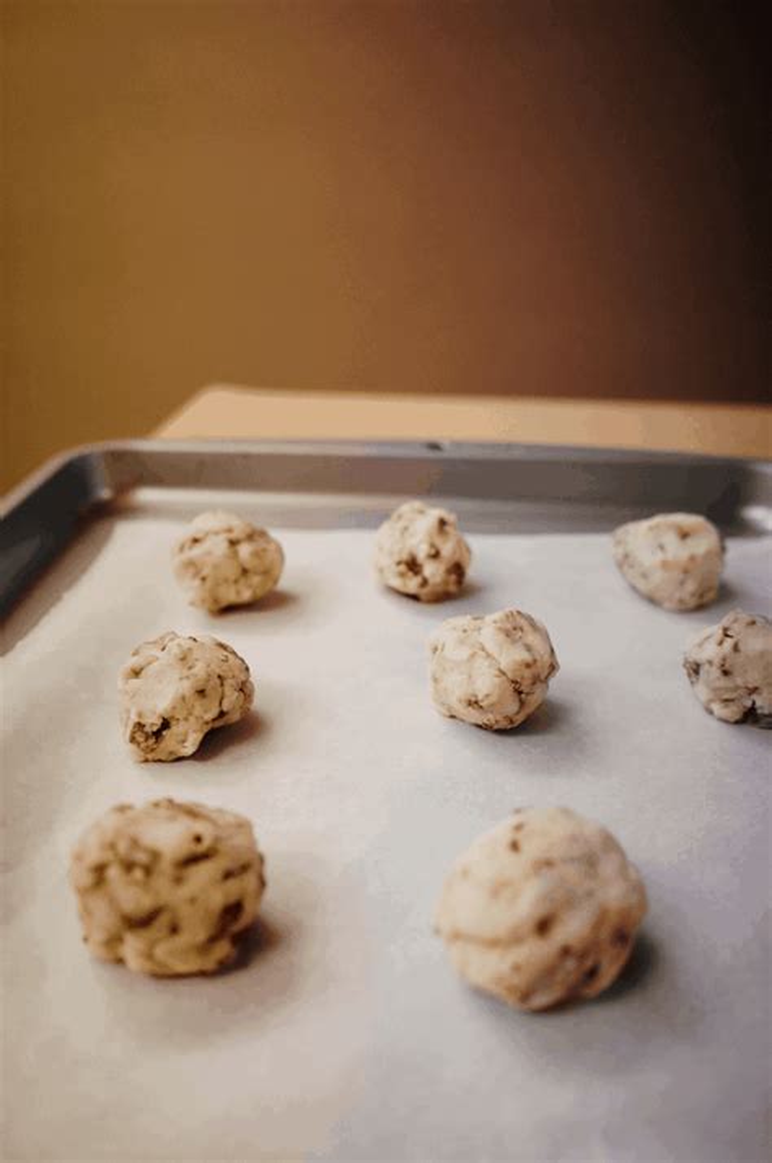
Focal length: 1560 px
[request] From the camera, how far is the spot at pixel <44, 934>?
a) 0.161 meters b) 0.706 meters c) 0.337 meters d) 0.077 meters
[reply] c)
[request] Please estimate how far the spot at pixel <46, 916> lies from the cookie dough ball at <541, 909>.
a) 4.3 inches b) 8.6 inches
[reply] a)
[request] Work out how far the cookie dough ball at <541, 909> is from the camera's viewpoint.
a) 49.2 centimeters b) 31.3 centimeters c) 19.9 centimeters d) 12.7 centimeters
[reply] b)
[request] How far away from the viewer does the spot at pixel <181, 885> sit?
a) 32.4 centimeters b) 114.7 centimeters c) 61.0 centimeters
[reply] a)
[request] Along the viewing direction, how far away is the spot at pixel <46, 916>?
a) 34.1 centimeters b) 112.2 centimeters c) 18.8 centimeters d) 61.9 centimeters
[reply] a)
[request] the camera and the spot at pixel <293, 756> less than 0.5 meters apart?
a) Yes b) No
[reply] a)
